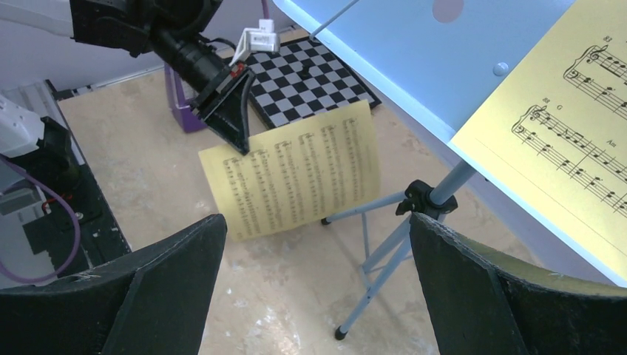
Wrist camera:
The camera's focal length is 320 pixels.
(1) Which way should the camera turn, right or left, for the stand at [425, 200] to leave the frame before whatever is at the centre of the current view does?
A: left
B: right
Solution: A
(2) If every pixel's y were replaced by height minus y, which side would the stand at [425, 200] land on, right or left?
A: left
B: right
Solution: B
